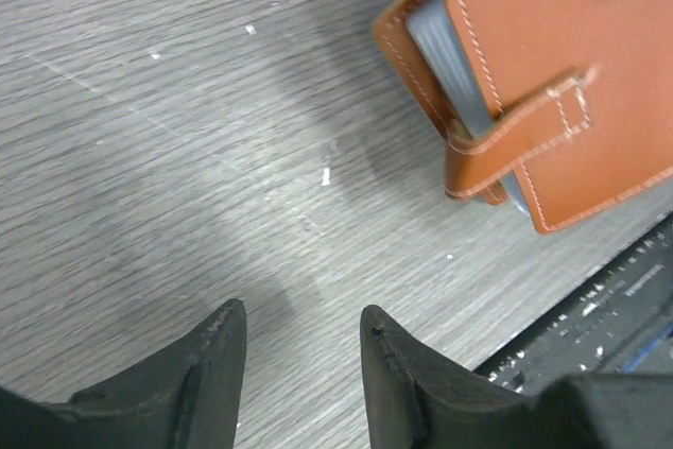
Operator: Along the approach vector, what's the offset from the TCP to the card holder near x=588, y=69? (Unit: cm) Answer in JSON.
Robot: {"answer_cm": 4.5}
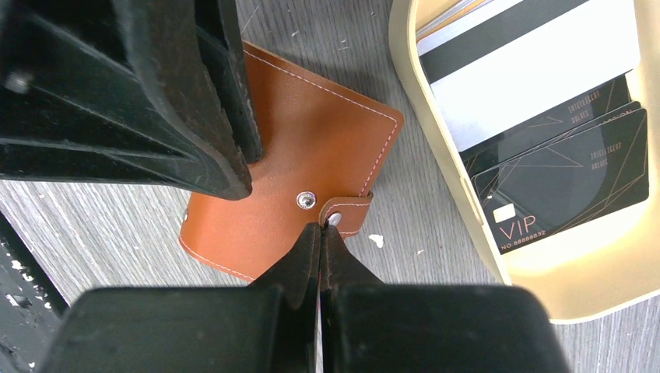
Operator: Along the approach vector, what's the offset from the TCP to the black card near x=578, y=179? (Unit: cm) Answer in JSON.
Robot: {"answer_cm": 3.2}
